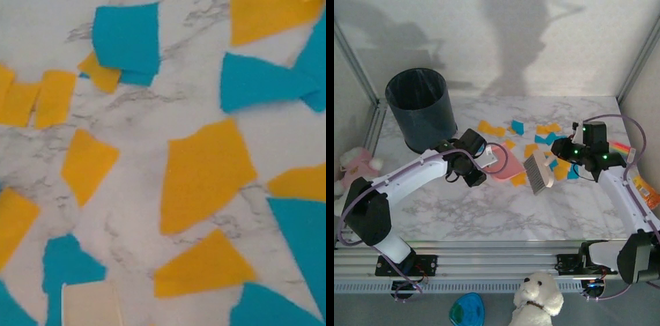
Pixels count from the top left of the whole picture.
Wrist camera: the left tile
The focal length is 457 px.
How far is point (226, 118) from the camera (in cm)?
30.2
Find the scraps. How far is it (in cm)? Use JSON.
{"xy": [205, 173], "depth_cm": 30.2}
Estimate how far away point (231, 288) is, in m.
0.28
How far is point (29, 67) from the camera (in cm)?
42.4
